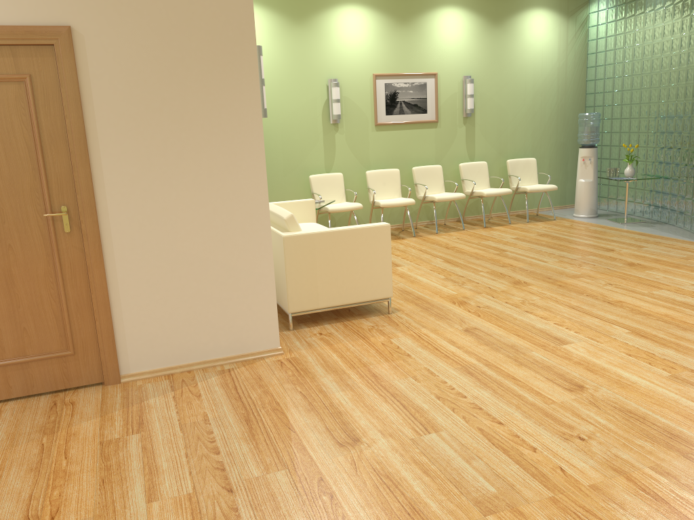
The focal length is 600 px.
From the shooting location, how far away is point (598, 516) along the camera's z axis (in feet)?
7.56

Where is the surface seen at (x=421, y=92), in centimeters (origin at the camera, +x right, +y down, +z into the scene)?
(107, -239, 855)

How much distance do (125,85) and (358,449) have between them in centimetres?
241

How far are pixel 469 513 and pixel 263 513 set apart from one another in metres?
0.82

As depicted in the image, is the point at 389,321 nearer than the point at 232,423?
No

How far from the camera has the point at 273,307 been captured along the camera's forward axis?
13.3 ft

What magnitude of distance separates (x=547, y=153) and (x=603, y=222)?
1.64 meters

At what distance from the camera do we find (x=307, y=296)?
15.0 feet

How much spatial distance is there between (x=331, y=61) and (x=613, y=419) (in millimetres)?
6262

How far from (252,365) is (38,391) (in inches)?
50.7

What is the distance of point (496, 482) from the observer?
8.38 feet

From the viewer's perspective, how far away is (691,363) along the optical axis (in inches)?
143

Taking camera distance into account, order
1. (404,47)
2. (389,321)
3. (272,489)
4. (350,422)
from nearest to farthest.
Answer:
(272,489) → (350,422) → (389,321) → (404,47)

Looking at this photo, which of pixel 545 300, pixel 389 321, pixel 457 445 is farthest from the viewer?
pixel 545 300

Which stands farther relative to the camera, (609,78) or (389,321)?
(609,78)

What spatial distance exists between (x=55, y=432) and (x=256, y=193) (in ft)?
5.87

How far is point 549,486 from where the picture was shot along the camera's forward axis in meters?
2.51

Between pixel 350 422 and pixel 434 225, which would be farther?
pixel 434 225

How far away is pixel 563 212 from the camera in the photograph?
947 cm

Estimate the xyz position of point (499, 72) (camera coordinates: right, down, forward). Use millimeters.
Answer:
(2272, -2786, 8937)

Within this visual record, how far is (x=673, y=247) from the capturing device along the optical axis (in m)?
6.70

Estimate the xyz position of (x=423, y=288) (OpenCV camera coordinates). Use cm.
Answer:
(71, 26, 558)

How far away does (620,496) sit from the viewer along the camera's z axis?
7.93 feet
